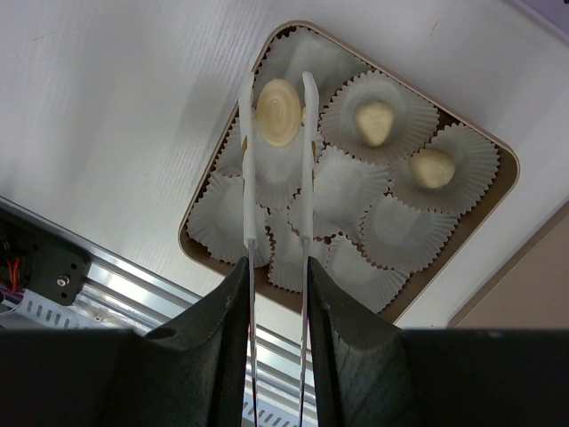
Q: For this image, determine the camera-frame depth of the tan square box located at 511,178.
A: 22.6cm
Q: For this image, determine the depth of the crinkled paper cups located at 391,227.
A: 30.0cm
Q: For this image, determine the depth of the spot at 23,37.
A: 27.1cm
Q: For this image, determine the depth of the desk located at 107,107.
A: 28.7cm
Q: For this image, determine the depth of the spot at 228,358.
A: 7.8cm
